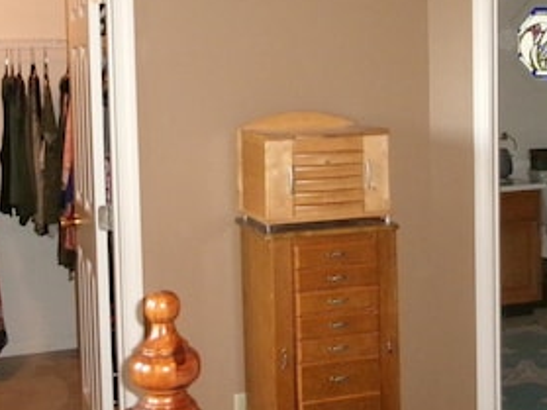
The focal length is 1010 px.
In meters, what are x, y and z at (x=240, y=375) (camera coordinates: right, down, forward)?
(-0.11, 0.58, 3.50)

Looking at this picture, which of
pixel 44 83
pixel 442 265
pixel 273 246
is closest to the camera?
pixel 273 246

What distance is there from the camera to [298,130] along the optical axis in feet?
11.0

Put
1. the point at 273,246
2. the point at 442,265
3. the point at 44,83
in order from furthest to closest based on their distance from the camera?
1. the point at 44,83
2. the point at 442,265
3. the point at 273,246

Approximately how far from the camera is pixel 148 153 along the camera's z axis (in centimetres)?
331

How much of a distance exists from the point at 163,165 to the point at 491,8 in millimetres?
1253

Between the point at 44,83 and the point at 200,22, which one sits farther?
the point at 44,83

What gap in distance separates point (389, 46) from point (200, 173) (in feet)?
2.64

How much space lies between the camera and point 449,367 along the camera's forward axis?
146 inches

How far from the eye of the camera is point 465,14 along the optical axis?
3.50m

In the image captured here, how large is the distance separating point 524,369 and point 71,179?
7.60 feet

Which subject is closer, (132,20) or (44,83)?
(132,20)

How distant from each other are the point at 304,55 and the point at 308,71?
6 centimetres

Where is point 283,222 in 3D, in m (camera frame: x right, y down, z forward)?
(0.03, 0.05, 3.12)

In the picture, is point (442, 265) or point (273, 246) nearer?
point (273, 246)

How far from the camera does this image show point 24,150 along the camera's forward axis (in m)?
5.02

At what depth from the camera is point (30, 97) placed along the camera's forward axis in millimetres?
5027

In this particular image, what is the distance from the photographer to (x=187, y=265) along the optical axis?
3.40 meters

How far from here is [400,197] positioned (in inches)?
142

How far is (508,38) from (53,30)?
266 cm

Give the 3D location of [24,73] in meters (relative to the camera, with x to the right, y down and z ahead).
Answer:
(-1.28, -0.67, 5.19)

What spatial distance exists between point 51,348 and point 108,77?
2.54m

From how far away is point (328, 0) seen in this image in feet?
11.3
